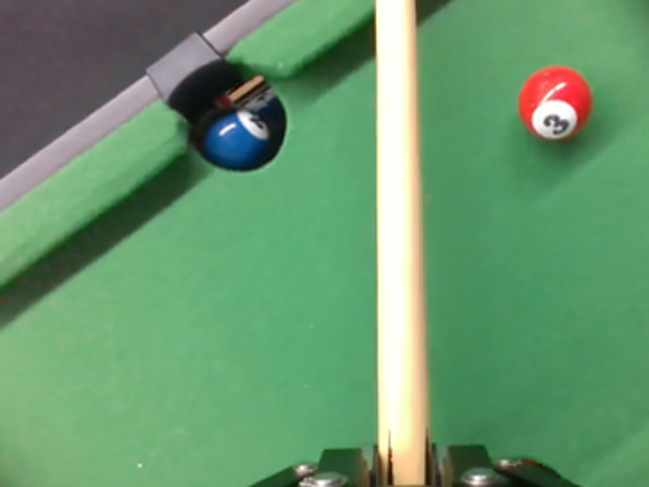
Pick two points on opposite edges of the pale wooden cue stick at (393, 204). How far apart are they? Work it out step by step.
Real size ≈ 1.1 cm
Edges: (376, 204), (420, 204)
Apparent size = 420 − 376 = 44 px
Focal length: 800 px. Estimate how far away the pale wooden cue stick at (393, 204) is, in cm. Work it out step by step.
Depth = focal length × real size / apparent size = 800 × 1.1 / 44 = 20.0 cm
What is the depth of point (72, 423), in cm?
28.9
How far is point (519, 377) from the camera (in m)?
0.297
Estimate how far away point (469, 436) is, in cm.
29.6
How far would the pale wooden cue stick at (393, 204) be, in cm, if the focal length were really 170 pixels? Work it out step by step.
Depth = focal length × real size / apparent size = 170 × 1.1 / 44 = 4.3 cm
